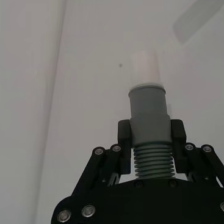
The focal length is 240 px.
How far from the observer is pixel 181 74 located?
0.644ft

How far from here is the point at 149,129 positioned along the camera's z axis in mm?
133

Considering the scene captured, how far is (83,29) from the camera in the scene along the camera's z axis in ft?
1.034

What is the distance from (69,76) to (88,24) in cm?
7.2

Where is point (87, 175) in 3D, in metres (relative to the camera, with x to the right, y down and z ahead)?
(-0.011, 0.029, 0.114)

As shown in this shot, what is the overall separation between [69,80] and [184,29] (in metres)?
0.154

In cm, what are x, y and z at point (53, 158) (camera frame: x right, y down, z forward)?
(-6.5, 5.3, 28.8)

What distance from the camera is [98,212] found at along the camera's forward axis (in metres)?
0.087

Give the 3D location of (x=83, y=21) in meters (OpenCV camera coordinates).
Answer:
(-0.038, -0.121, 0.321)

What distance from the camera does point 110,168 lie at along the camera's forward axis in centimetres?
12.0

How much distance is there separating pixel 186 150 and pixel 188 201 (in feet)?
0.142

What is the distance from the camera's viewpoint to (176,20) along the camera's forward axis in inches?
8.55

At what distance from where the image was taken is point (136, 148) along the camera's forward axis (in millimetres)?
134

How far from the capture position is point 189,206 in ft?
0.275

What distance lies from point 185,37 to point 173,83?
45 millimetres

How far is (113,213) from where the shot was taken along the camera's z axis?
0.085m
